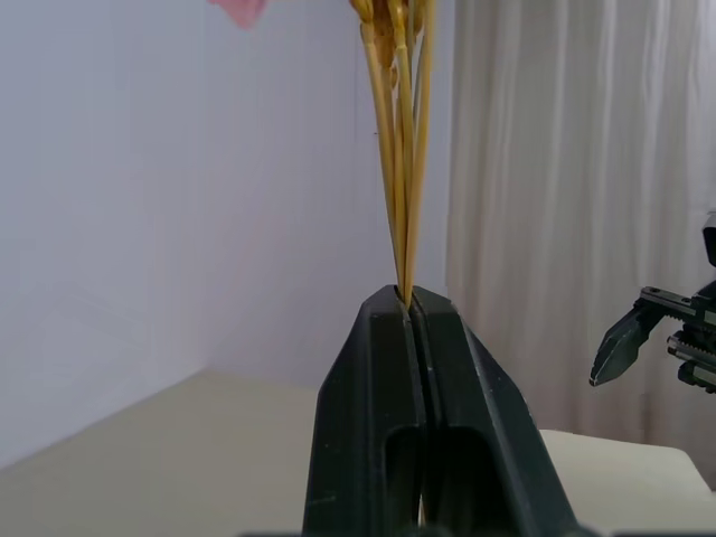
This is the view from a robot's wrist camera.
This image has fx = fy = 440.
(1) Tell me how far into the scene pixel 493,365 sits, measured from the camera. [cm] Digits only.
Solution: 6.9
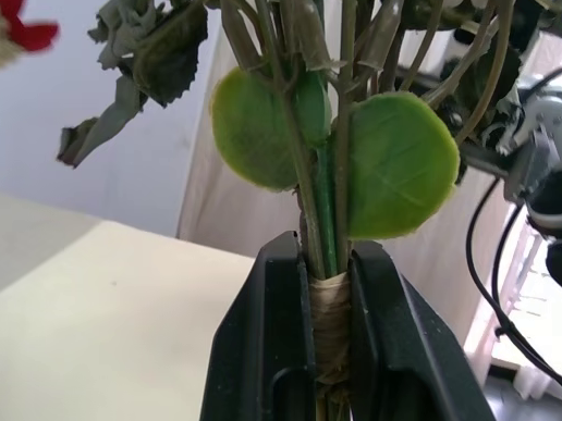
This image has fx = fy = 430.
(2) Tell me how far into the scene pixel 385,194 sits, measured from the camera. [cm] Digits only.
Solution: 7.7
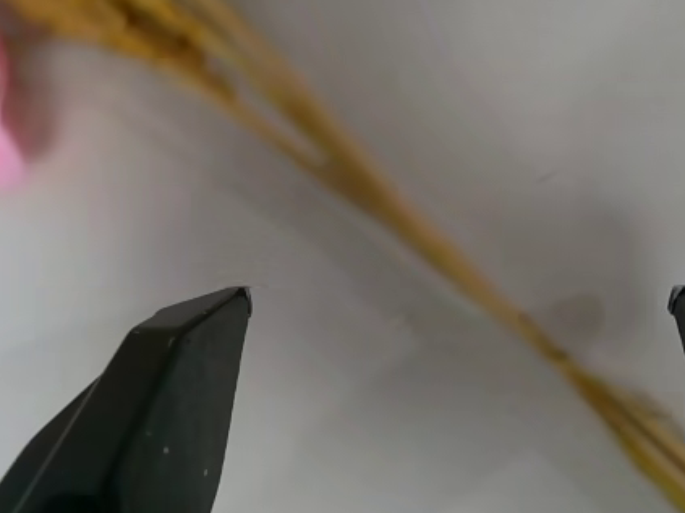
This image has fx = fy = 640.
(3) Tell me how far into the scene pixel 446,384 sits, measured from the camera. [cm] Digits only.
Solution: 12.1
